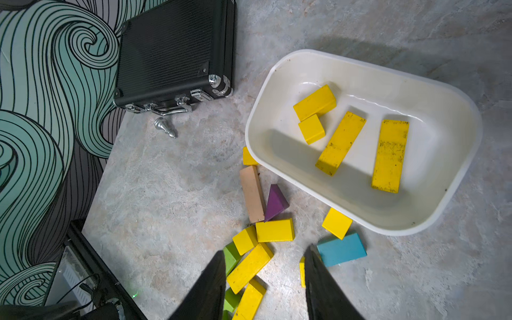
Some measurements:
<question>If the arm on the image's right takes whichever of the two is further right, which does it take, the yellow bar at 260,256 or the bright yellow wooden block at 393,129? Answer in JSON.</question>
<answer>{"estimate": "the bright yellow wooden block"}</answer>
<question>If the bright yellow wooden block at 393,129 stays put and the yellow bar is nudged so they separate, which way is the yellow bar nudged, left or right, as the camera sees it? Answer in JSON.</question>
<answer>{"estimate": "left"}</answer>
